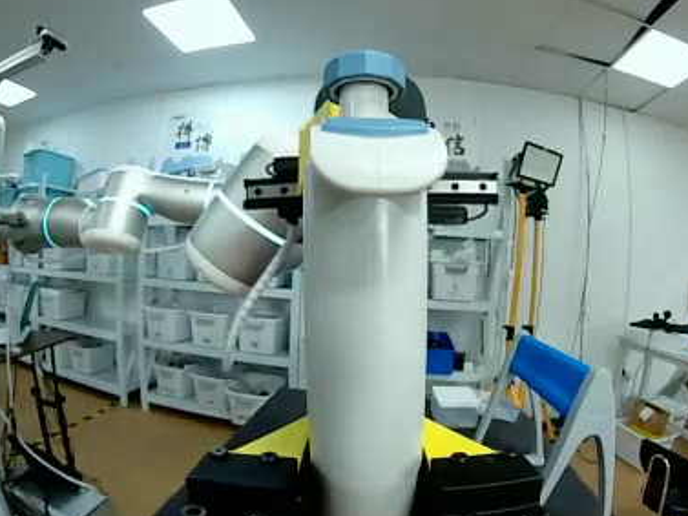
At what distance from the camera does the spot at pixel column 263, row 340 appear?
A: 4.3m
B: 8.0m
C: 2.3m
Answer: C
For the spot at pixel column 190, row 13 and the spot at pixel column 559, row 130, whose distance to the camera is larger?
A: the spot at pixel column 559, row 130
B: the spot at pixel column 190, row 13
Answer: A
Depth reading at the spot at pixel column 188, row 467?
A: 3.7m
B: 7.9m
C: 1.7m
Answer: C
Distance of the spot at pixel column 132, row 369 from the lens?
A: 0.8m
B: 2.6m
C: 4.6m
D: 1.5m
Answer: B
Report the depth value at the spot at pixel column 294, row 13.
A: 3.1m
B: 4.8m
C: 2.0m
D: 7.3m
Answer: C
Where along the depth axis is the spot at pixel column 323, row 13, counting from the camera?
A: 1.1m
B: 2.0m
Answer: B
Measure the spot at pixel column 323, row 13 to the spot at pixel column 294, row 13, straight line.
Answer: 0.2m
